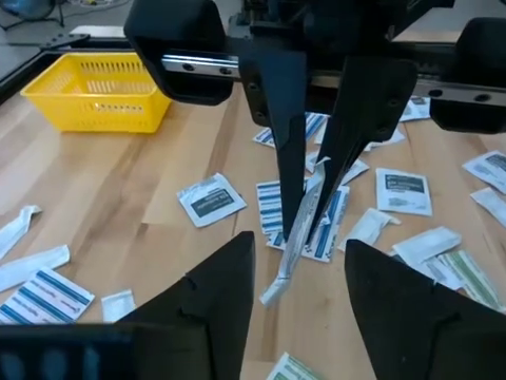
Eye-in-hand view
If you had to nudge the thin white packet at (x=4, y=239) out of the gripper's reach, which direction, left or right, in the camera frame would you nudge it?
Left

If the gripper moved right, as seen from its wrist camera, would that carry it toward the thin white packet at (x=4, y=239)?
No

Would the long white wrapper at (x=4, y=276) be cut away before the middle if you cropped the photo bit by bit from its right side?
No

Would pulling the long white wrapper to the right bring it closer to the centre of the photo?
Yes

